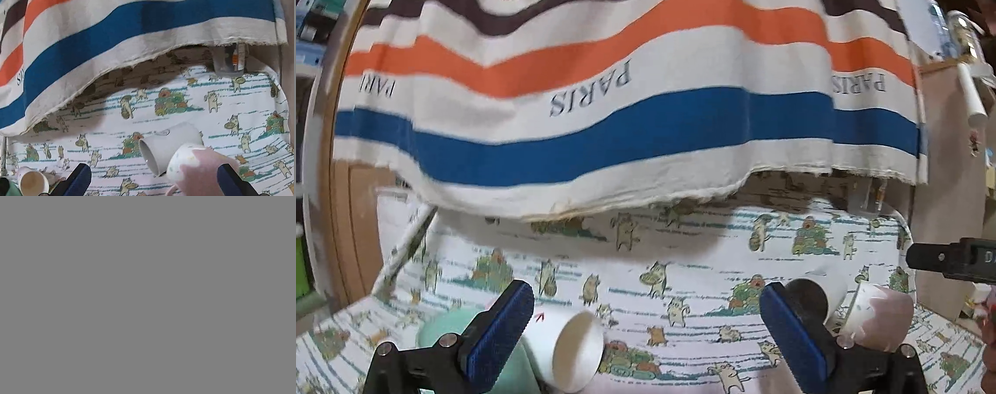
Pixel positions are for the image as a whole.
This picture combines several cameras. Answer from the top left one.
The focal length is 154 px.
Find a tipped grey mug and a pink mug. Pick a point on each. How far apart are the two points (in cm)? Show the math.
Tipped grey mug: at (167, 149), depth ~ 26.8 cm
Pink mug: at (201, 178), depth ~ 18.6 cm
Offset in the image plane ~ 4.6 cm
Depth offset = 26.8 - 18.6 = 8.2 cm
Straight-line distance = sqrt(offset in the image plane**2 + depth offset**2) = sqrt(4.6**2 + 8.2**2) = 9.4 cm
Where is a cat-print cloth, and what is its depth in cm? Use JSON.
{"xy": [242, 101], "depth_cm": 32.2}
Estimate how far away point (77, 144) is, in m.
0.386
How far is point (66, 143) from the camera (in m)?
0.389
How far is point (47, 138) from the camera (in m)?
0.389
